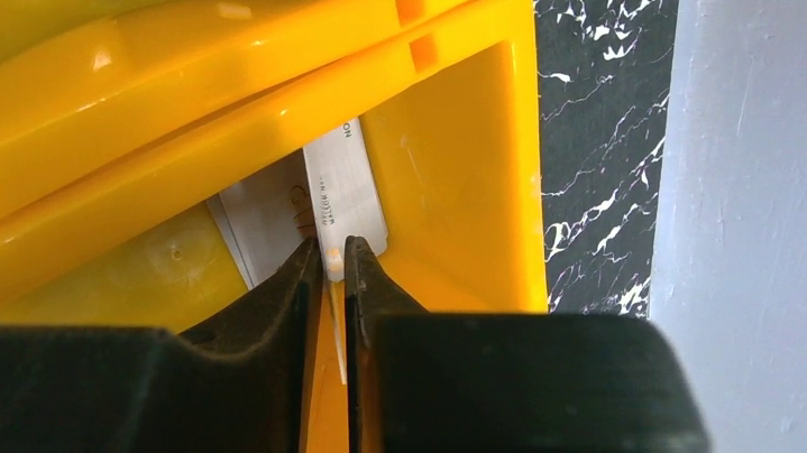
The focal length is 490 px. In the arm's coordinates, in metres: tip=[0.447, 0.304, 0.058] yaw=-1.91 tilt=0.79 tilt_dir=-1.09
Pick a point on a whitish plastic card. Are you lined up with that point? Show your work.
Whitish plastic card: pixel (347, 209)
Spot straight below the gripper: (281, 213)
Offset right in the image ≈ 0.024 m
Offset up in the image ≈ -0.002 m
Image right, in the arm's axes = (cos(yaw), sin(yaw)) = (cos(-1.91), sin(-1.91)) = (-0.333, -0.943)
Image up, in the arm's axes = (-sin(yaw), cos(yaw)) = (0.943, -0.333)
Move = offset right × image right + offset up × image up = 0.024 × (-0.333, -0.943) + (-0.002) × (0.943, -0.333) = (-0.010, -0.022) m
Target = tip + move = (0.447, 0.304) + (-0.010, -0.022) = (0.437, 0.282) m
Length of the move = √((-0.010)² + (-0.022)²) = 0.024 m
Lined up (within 0.02 m)? 0.024 ≥ 0.02, so no
